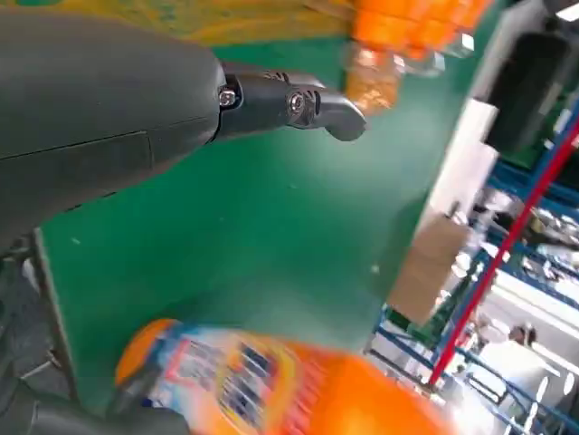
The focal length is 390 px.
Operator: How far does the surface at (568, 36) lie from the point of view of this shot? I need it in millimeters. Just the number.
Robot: 789
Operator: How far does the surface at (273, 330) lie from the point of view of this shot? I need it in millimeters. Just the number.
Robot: 612
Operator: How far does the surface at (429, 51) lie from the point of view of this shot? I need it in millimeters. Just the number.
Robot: 445
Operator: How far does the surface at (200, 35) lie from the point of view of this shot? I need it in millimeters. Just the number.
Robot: 272
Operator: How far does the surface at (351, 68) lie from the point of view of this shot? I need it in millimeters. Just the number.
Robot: 431
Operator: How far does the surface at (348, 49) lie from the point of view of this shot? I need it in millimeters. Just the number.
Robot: 413
